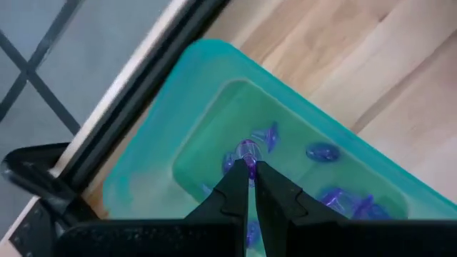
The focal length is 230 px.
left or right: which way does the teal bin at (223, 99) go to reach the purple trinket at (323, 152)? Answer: right
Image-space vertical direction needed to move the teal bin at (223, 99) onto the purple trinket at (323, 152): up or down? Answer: down
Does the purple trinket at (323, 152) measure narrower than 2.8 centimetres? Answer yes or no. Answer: Yes.
